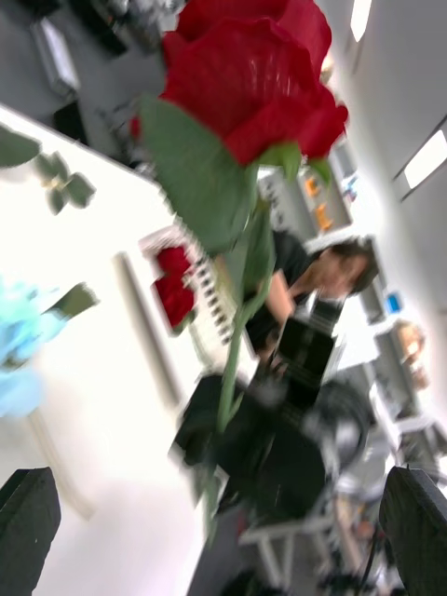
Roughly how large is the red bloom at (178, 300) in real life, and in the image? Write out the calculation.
Real span ≈ 8.5 cm
Edges: (168, 275), (185, 317)
Apparent span = √((185 − 168)² + (317 − 275)²) = 45 px
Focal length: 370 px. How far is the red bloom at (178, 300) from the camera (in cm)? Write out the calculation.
Distance = focal length × real span ÷ apparent span = 370 × 8.5 ÷ 45 = 69.9 cm
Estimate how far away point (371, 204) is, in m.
4.935
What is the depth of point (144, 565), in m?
0.452
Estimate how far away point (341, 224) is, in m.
4.977
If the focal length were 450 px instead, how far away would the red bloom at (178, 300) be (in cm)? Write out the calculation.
Distance = focal length × real span ÷ apparent span = 450 × 8.5 ÷ 45 = 85.0 cm
